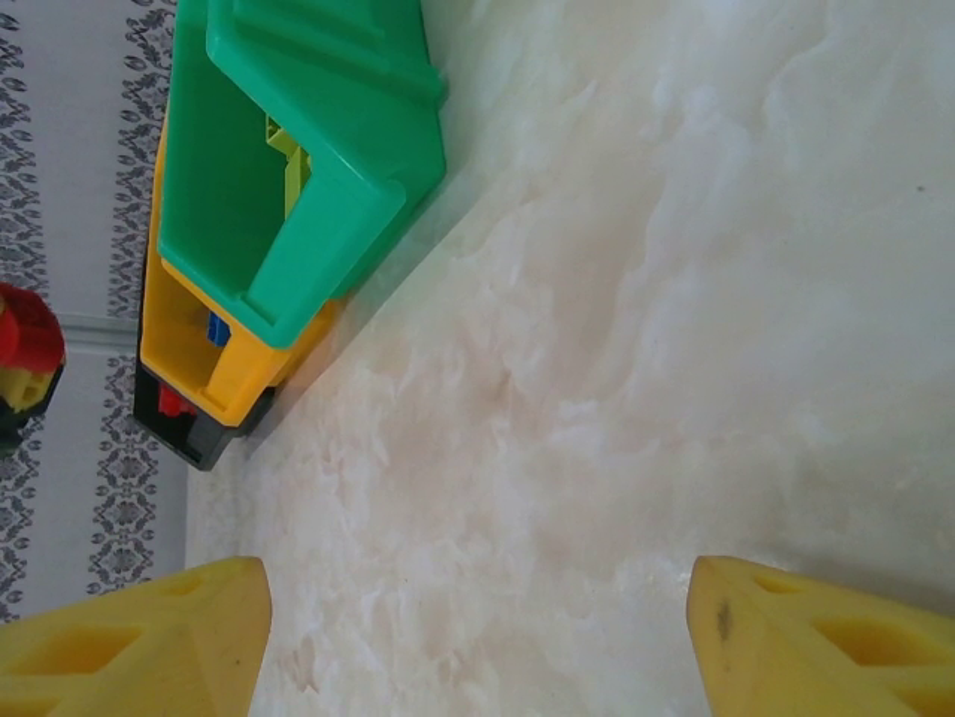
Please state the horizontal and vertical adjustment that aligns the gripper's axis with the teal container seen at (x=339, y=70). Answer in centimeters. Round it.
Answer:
Move 4 cm to the left and 8 cm up.
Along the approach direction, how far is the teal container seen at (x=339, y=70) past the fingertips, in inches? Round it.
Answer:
5 in ahead.
